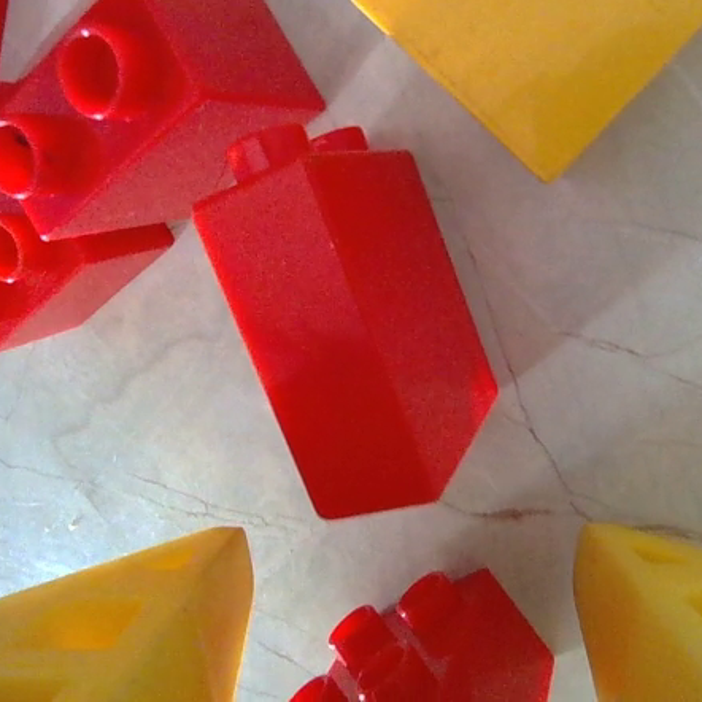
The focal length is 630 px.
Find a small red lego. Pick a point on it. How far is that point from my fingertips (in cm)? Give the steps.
Where the fingertips would meet: at (410, 558), depth ≈ 9.3 cm
Small red lego: at (432, 656), depth ≈ 8.5 cm
Ahead = object depth - fingertip depth = 8.5 - 9.3 = -0.8 cm
Right of the fingertips ≈ 0.3 cm
Down from the fingertips ≈ 1.0 cm
Total distance = √(ahead² + right² + down²) = √((-0.8)² + 0.3² + 1.0²) = 1.3 cm
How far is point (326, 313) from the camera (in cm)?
6.4
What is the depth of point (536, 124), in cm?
6.7
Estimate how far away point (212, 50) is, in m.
0.070
